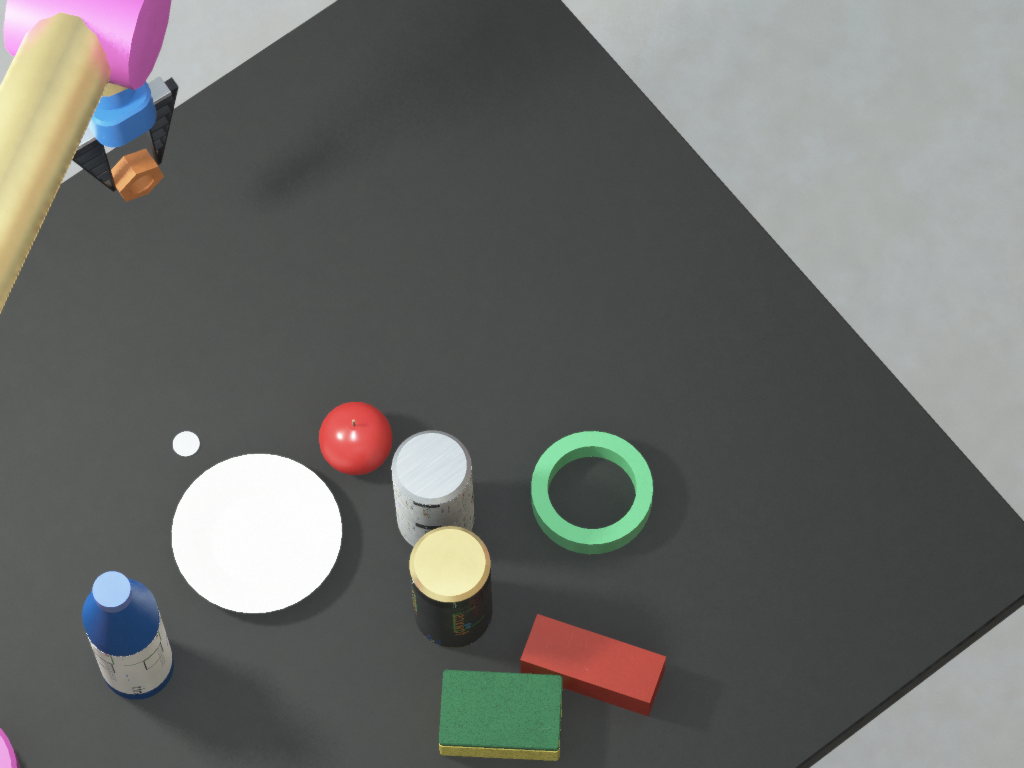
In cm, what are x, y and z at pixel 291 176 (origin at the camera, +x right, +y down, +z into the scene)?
(-19.7, -18.6, 302.3)

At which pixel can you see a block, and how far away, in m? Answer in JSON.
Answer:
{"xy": [594, 664], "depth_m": 2.800}

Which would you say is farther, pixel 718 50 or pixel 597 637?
pixel 718 50

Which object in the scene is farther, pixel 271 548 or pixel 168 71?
pixel 168 71

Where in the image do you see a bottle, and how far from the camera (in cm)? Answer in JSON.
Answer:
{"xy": [127, 636], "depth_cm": 270.2}

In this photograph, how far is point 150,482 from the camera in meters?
2.91

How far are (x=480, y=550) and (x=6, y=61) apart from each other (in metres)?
1.47

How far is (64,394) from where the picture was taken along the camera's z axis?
9.648 ft

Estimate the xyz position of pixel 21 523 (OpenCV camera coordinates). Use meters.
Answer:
(-0.420, 0.119, 2.893)

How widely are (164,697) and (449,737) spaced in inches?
9.71

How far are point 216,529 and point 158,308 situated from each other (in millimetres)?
218

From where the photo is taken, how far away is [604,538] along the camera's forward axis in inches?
112.49

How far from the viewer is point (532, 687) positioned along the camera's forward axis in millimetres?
2795

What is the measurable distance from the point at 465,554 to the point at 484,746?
162 mm

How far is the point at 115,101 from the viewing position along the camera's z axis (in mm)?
2661

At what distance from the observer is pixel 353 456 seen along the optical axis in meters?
2.86

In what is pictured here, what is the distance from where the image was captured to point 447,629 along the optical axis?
2.80m

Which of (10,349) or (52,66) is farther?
(10,349)

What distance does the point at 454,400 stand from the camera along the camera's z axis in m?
2.94
